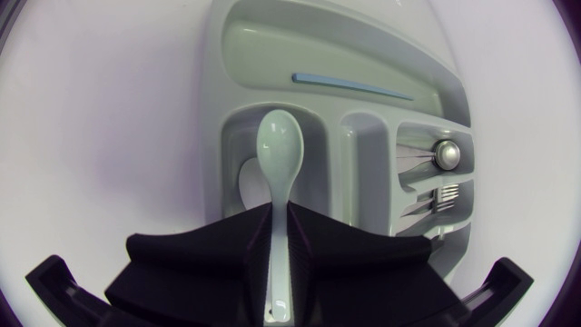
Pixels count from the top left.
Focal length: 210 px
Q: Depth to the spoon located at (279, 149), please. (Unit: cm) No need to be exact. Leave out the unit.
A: 10
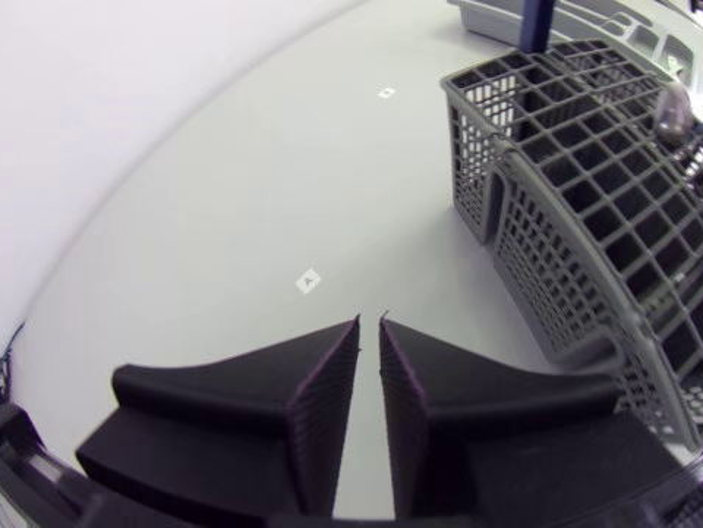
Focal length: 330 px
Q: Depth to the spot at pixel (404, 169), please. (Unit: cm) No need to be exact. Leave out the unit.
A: 29
